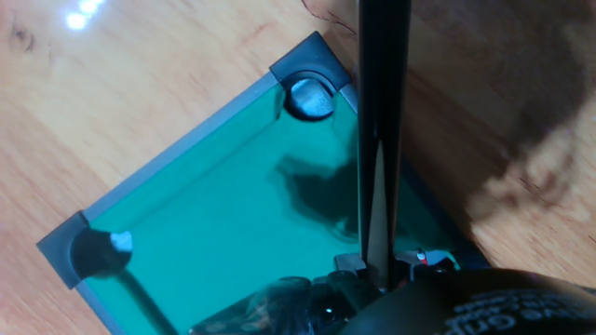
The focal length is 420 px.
Q1. distance camera the surface at (333, 18)
A rough figure will do.
A1. about 0.33 meters

Q2. distance camera the surface at (320, 96)
A rough figure will do.
A2. about 0.30 meters

Q3. distance camera the surface at (507, 76)
A rough figure will do.
A3. about 0.33 meters

Q4. distance camera the surface at (270, 149)
A rough figure will do.
A4. about 0.29 meters

Q5. distance camera the surface at (537, 129)
A rough figure will do.
A5. about 0.33 meters

Q6. distance camera the surface at (209, 96)
A rough figure will do.
A6. about 0.34 meters

Q7. Is the gap between the camera and the surface at (468, 67) smaller than 0.17 meters?
A7. no

